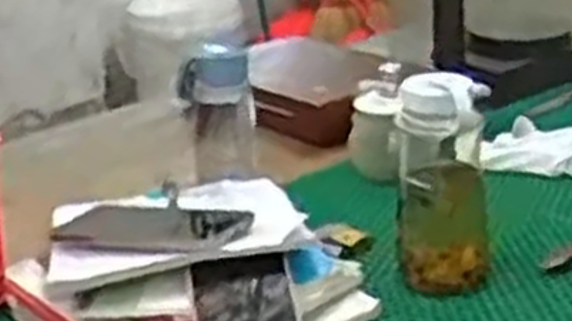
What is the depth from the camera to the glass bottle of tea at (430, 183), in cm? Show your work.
Edges: (427, 74), (428, 294)
Actual size parallel to the image plane ≈ 19.1 cm
Size in pixels = √((428 − 427)² + (294 − 74)²) = 220 px
Focal length ≈ 1120 px
Depth = focal length × actual size / size in pixels = 1120 × 19.1 / 220 = 97.2 cm
